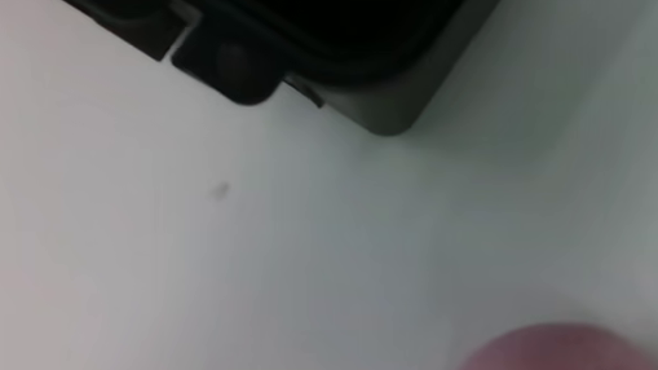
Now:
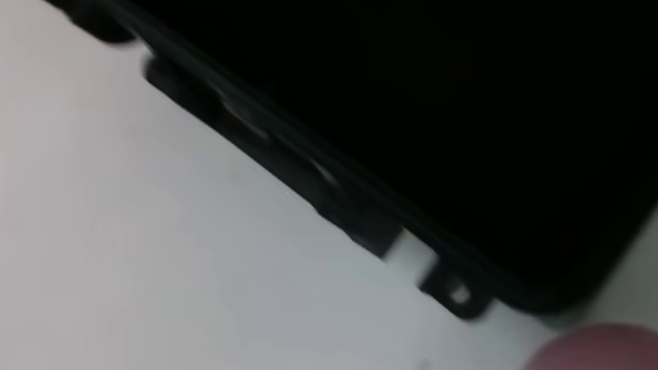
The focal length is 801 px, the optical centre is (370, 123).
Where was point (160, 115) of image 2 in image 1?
out of view
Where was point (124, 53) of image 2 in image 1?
out of view
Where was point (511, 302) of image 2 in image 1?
[309, 75]
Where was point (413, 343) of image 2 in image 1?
[207, 164]
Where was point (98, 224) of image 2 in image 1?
out of view
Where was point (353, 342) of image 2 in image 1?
[131, 169]
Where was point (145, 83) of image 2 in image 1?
out of view
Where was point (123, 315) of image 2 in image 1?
out of view
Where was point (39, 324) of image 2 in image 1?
out of view
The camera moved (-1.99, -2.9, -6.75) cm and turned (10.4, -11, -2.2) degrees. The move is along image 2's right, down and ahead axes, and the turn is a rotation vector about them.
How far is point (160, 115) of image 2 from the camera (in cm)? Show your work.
Same point in image 1: out of view, so can't triangulate
Depth by eye: about 38.5 cm
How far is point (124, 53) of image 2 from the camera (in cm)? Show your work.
Same point in image 1: out of view, so can't triangulate
Depth by eye: about 40.6 cm
